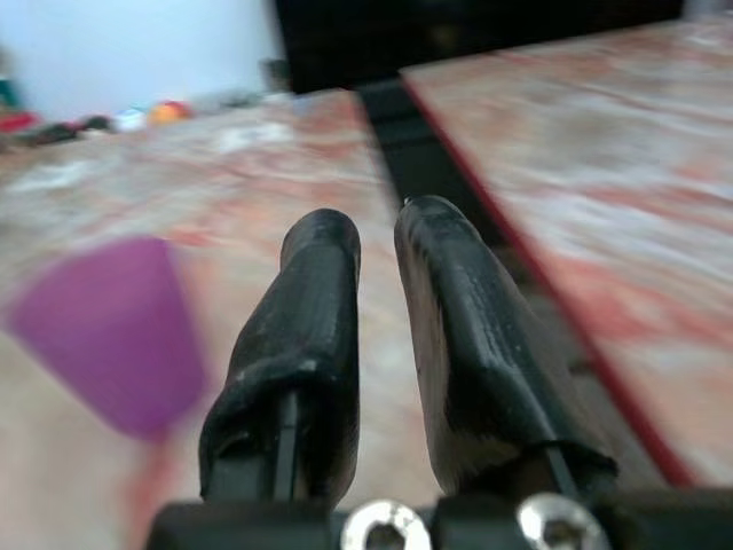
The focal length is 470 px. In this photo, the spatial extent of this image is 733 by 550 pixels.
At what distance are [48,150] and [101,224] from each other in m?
0.492

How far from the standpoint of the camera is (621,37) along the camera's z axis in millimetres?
856

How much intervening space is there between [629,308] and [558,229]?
0.090m

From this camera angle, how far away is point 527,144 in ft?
1.518

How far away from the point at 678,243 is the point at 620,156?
0.486 ft

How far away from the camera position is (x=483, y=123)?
1.759 feet

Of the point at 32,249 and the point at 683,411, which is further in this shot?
the point at 32,249

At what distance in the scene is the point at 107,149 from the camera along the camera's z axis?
0.797 metres

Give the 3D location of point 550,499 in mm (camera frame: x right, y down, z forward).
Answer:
(24, 30, 60)

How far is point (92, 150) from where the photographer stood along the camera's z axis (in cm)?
80.5

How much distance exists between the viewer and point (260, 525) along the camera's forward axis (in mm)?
52

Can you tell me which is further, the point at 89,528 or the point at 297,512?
the point at 89,528

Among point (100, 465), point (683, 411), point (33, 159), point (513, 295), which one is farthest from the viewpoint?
point (33, 159)

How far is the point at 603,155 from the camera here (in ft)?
1.361

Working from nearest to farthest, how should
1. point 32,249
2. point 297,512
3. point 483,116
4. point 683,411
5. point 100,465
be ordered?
1. point 297,512
2. point 683,411
3. point 100,465
4. point 32,249
5. point 483,116

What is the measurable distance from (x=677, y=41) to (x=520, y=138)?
552 millimetres

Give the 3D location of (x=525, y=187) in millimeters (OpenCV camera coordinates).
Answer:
(135, -70, 385)

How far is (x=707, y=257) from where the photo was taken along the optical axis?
10.78 inches

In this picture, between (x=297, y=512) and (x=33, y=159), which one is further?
(x=33, y=159)

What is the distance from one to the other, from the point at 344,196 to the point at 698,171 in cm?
30.2

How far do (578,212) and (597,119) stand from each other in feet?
0.717

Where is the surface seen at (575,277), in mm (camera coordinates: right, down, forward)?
(128, 4, 277)

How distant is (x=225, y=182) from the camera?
542 mm
